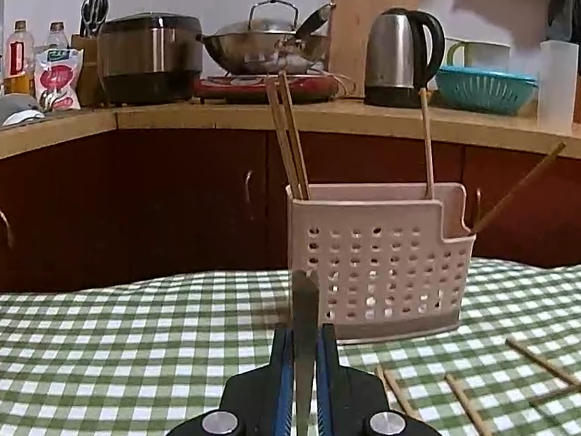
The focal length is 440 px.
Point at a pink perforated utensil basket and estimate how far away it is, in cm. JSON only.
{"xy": [390, 253], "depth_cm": 39.8}
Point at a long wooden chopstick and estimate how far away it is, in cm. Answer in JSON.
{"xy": [552, 369], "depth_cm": 36.3}
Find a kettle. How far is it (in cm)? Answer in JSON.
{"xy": [402, 66], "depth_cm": 91.1}
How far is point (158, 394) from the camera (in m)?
0.341
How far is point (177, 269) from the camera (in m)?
0.976
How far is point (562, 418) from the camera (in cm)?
30.4
